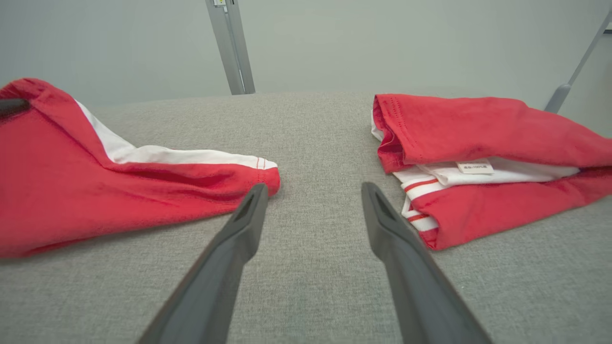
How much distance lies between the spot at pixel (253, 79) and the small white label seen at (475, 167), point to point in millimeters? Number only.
647

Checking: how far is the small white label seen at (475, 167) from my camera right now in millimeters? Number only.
188

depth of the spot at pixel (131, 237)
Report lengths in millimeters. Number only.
180

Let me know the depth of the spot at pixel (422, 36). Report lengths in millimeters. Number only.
621

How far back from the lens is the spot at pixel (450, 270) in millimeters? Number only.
155

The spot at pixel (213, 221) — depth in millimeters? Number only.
188

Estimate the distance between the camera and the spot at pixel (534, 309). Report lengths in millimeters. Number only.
135

